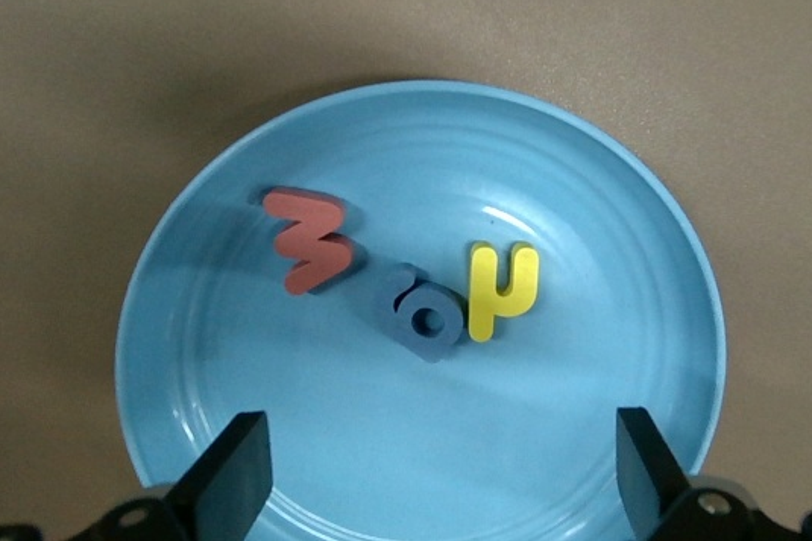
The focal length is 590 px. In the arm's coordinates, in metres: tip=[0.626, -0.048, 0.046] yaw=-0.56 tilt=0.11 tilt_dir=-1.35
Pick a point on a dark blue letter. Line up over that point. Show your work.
Dark blue letter: at (419, 316)
Going straight down, the gripper lands at: (441, 354)
Offset right in the image ≈ -0.007 m
Offset up in the image ≈ 0.012 m
Image right, in the arm's axes = (cos(yaw), sin(yaw)) = (cos(-0.56), sin(-0.56)) = (0.847, -0.531)
Image up, in the arm's axes = (-sin(yaw), cos(yaw)) = (0.531, 0.847)
Move = offset right × image right + offset up × image up = -0.007 × (0.847, -0.531) + 0.012 × (0.531, 0.847) = (0.000, 0.014) m
New position = tip + move = (0.626, -0.048) + (0.000, 0.014) = (0.626, -0.034) m
Distance to move = √(0.000² + 0.014²) = 0.014 m
Already lined up (within 0.02 m)? 0.014 < 0.02, so yes
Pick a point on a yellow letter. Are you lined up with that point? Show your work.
Yellow letter: at (483, 301)
Going straight down, the gripper lands at: (441, 354)
Offset right in the image ≈ 0.014 m
Offset up in the image ≈ 0.018 m
Image right, in the arm's axes = (cos(yaw), sin(yaw)) = (cos(-0.56), sin(-0.56)) = (0.847, -0.531)
Image up, in the arm's axes = (-sin(yaw), cos(yaw)) = (0.531, 0.847)
Move = offset right × image right + offset up × image up = 0.014 × (0.847, -0.531) + 0.018 × (0.531, 0.847) = (0.021, 0.008) m
New position = tip + move = (0.626, -0.048) + (0.021, 0.008) = (0.647, -0.040) m
Distance to move = √(0.021² + 0.008²) = 0.022 m
Lined up (within 0.02 m)? 0.022 ≥ 0.02, so no
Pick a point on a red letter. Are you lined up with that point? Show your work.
Red letter: at (307, 240)
Going straight down, the gripper lands at: (441, 354)
Offset right in the image ≈ -0.043 m
Offset up in the image ≈ 0.042 m
Image right, in the arm's axes = (cos(yaw), sin(yaw)) = (cos(-0.56), sin(-0.56)) = (0.847, -0.531)
Image up, in the arm's axes = (-sin(yaw), cos(yaw)) = (0.531, 0.847)
Move = offset right × image right + offset up × image up = -0.043 × (0.847, -0.531) + 0.042 × (0.531, 0.847) = (-0.014, 0.058) m
New position = tip + move = (0.626, -0.048) + (-0.014, 0.058) = (0.612, 0.010) m
Distance to move = √((-0.014)² + 0.058²) = 0.060 m
Lined up (within 0.02 m)? 0.060 ≥ 0.02, so no
